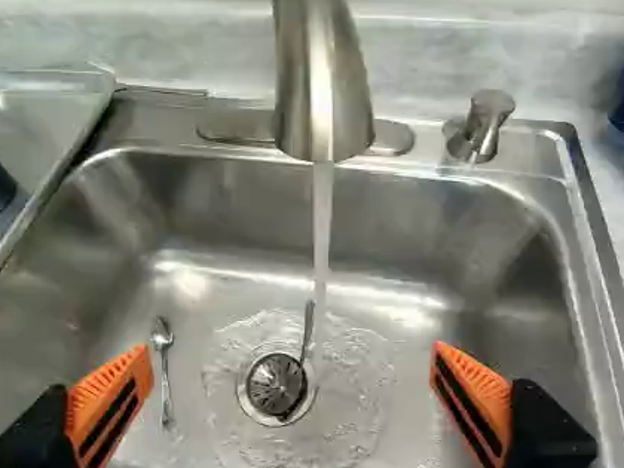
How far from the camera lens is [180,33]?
1.481ft

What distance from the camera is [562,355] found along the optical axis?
1.009ft

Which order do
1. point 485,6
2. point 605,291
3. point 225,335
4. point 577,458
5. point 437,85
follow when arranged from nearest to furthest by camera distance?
point 577,458 < point 605,291 < point 485,6 < point 437,85 < point 225,335

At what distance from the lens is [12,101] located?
0.49 metres

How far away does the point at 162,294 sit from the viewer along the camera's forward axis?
0.54 meters

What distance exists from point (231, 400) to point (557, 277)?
409mm

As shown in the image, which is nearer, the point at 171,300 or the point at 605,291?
the point at 605,291

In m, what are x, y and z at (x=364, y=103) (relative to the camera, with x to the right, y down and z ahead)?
(0.025, -0.061, 0.180)

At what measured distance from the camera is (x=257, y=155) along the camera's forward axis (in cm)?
42.3

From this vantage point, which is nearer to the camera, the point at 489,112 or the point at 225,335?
the point at 489,112

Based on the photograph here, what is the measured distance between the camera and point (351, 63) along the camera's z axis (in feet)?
0.58

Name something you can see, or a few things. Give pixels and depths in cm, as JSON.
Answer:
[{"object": "shallow metal tray", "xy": [80, 101], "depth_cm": 47.2}, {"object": "spoon", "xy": [164, 346], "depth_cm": 49.8}, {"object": "faucet", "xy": [315, 63], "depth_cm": 17.6}]

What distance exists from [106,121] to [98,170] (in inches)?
2.92

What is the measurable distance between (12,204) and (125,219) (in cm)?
12.7

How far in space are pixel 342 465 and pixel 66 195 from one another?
0.47m

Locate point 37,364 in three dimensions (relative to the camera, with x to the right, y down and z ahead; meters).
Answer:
(-0.310, 0.148, 0.370)

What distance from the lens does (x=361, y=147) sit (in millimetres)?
180

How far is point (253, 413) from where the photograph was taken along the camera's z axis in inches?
18.11
